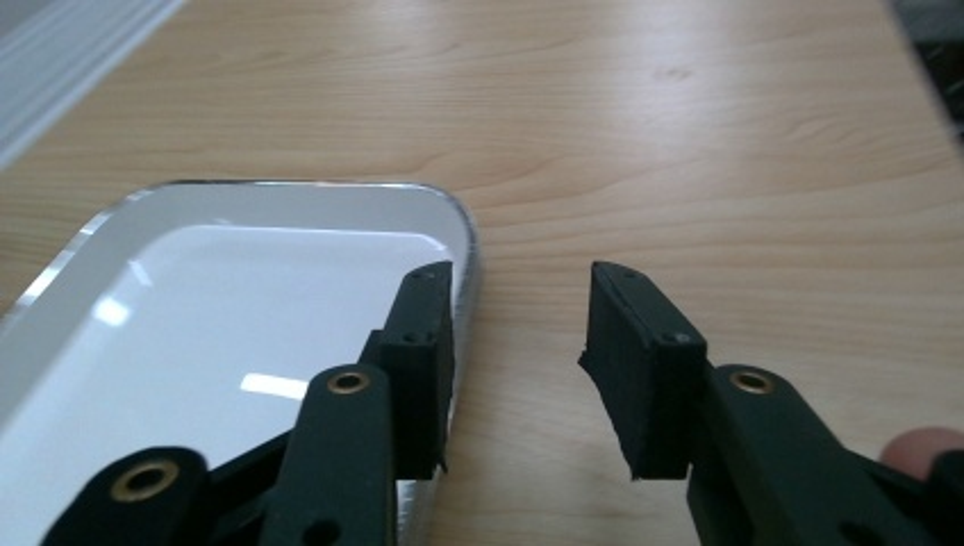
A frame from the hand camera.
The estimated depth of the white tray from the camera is 0.185 m.
